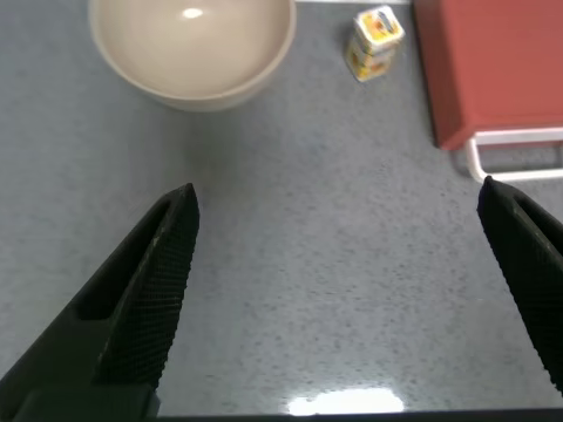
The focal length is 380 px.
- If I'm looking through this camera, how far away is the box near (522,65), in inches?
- Roughly 16.0 inches.
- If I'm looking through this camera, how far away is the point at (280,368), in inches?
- Roughly 15.8 inches.
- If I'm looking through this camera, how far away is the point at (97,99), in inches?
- Roughly 18.3 inches.
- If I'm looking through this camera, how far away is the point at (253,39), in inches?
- Roughly 17.9 inches.
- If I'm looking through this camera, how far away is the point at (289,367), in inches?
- Roughly 15.8 inches.
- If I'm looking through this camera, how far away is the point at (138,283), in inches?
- Roughly 3.2 inches.
